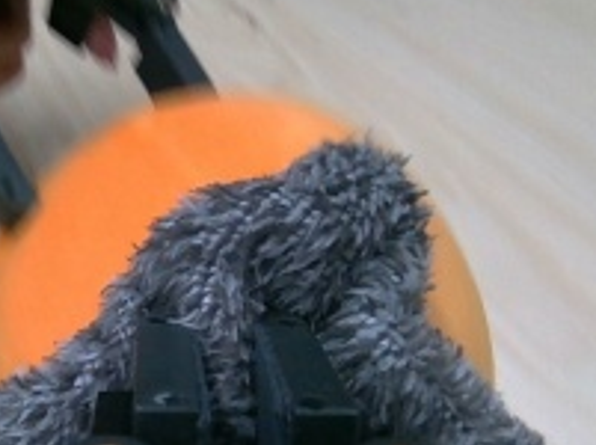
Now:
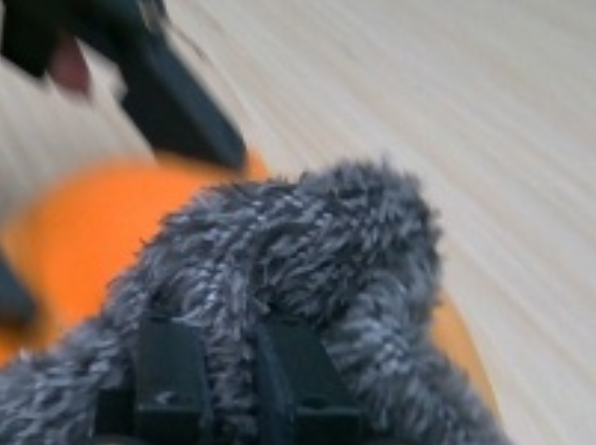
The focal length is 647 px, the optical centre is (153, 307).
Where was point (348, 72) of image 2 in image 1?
[399, 25]
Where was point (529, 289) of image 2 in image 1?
[591, 204]
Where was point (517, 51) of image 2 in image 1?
out of view
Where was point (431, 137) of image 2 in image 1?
[485, 77]
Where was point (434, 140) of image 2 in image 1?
[489, 79]
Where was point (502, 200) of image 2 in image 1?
[561, 127]
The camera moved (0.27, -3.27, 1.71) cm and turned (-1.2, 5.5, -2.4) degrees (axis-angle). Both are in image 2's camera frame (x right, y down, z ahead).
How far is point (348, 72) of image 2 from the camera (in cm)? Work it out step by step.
Match in image 1: (399, 25)
Lens distortion: small
Corrected for the turn = (399, 25) rotated by (1.2, -5.5, 2.4) degrees = (344, 27)
Shift in y = 27 - 72 = -45 px
Pixels from centre = 27 - 307 = -280 px
Depth = (focal length · move down - pixels from centre · move ahead) / shift = (647 · (-3.27) - (-280) · 1.71) / (-45) = (-2115.69 - (-478.8)) / (-45) = -1636.89 / (-45) = 36.4 cm
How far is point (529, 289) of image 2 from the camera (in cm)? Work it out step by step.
Match in image 1: (591, 204)
Lens distortion: small
Corrected for the turn = (591, 204) rotated by (1.2, -5.5, 2.4) degrees = (511, 213)
Shift in y = 213 - 289 = -76 px
Pixels from centre = 213 - 307 = -94 px
Depth = (focal length · move down - pixels from centre · move ahead) / shift = (647 · (-3.27) - (-94) · 1.71) / (-76) = (-2115.69 - (-160.74)) / (-76) = -1954.95 / (-76) = 25.7 cm
